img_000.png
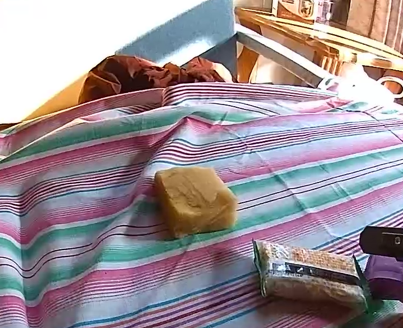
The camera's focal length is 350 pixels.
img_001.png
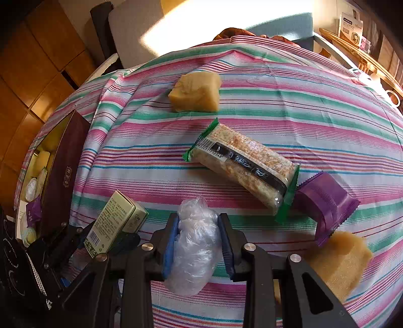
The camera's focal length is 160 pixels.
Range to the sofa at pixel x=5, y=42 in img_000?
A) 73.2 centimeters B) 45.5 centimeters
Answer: A
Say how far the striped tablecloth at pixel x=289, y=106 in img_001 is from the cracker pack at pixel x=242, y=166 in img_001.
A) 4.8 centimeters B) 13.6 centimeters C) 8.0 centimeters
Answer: B
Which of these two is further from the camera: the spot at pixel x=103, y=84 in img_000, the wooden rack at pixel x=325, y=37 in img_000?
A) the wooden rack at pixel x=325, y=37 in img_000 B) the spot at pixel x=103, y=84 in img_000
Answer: A
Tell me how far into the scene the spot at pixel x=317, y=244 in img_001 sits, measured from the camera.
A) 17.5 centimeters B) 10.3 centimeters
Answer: B
